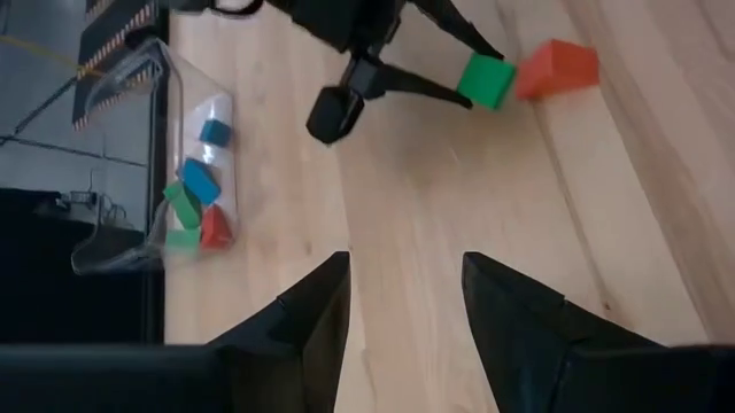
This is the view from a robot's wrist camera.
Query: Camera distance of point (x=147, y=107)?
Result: 23.0 inches.
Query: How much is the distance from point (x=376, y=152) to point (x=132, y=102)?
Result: 18.0 inches.
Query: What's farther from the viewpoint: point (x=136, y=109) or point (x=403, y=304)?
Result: Point (x=136, y=109).
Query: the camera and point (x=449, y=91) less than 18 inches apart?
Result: Yes.
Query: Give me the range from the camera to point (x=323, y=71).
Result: 16.8 inches.
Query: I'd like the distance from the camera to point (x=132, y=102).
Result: 23.1 inches.
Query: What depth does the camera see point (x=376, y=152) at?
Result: 14.4 inches.
